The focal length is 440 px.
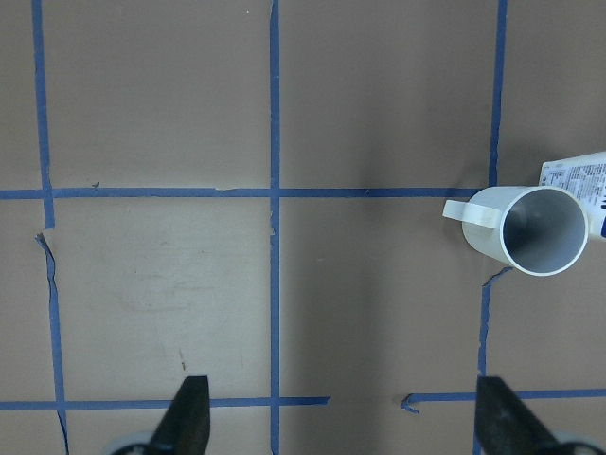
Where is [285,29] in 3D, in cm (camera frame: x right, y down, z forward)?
(-2.1, -20.6, 45.4)

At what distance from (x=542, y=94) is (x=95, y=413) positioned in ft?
1.995

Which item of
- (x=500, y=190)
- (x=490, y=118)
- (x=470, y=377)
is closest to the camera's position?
(x=500, y=190)

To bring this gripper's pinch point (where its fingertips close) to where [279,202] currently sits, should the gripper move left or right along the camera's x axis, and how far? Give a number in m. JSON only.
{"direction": "left", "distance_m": 0.040}

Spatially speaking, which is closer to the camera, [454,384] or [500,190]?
[500,190]

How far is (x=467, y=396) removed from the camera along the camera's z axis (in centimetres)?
51.3

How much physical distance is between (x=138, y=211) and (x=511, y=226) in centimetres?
41.0

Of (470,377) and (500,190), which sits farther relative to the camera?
(470,377)

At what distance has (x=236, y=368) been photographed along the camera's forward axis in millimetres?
496

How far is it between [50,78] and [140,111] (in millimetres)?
96

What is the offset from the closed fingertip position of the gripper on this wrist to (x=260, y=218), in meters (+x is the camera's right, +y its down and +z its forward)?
(-0.061, -0.069, 0.316)

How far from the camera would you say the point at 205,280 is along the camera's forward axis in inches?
18.97

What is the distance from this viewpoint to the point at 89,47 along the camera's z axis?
1.467 feet

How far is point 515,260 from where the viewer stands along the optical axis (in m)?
0.447

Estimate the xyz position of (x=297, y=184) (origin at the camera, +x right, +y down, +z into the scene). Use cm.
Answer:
(-0.8, -4.8, 47.4)

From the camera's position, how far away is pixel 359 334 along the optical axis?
1.633 feet

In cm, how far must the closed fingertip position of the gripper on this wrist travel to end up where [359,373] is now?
36.3

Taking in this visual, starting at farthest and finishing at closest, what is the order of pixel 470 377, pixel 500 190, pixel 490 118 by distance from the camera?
pixel 470 377
pixel 490 118
pixel 500 190

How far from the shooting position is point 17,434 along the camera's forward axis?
1.618 feet

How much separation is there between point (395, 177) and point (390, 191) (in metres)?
0.015

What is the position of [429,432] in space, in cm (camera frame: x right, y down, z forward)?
(14.6, 23.9, 51.7)

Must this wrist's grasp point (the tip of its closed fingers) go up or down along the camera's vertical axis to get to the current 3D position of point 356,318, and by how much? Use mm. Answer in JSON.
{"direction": "down", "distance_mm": 43}

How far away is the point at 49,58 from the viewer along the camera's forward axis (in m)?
0.447

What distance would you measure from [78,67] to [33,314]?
0.267 metres

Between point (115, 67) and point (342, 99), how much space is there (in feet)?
0.774

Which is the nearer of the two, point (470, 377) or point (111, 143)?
point (111, 143)

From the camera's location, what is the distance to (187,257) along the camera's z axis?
0.478 meters
